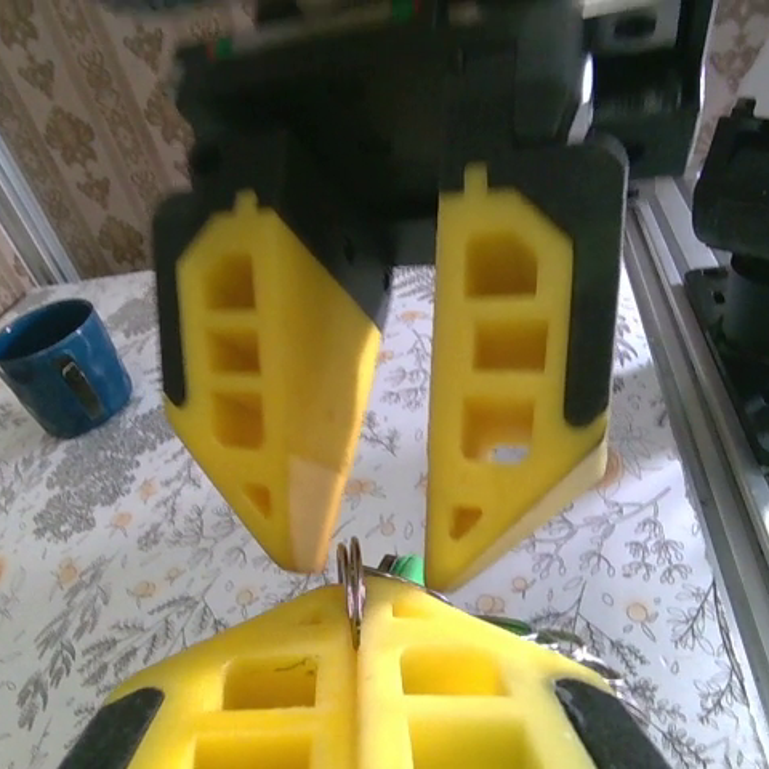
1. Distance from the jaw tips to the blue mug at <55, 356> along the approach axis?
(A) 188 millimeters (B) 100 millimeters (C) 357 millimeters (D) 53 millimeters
C
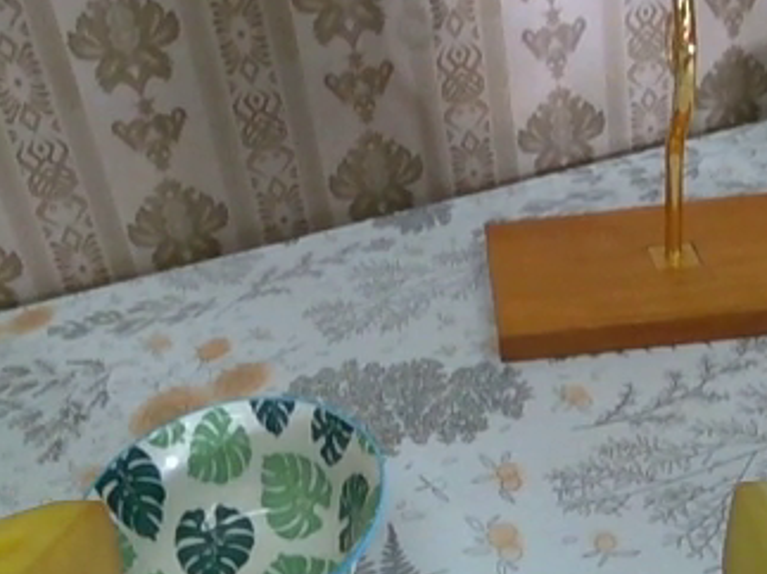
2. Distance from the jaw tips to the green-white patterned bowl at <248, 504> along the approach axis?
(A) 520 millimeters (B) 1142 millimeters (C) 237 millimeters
C
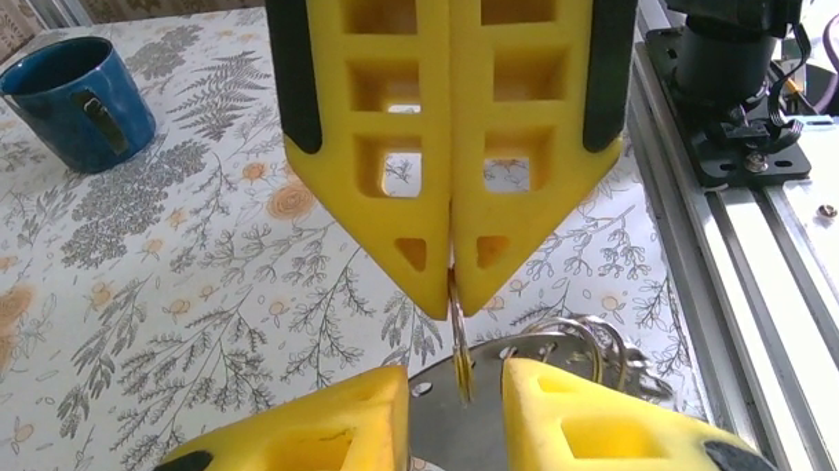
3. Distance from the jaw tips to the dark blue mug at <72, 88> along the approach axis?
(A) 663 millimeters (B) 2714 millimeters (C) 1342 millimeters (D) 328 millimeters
D
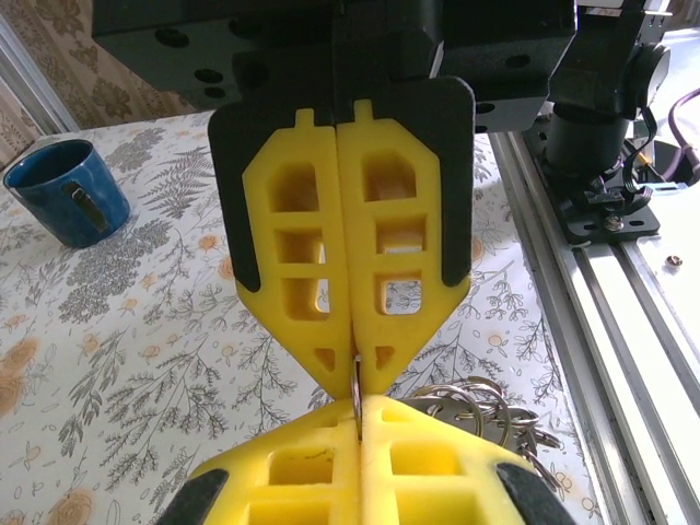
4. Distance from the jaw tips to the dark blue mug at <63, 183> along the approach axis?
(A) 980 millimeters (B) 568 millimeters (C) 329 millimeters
C
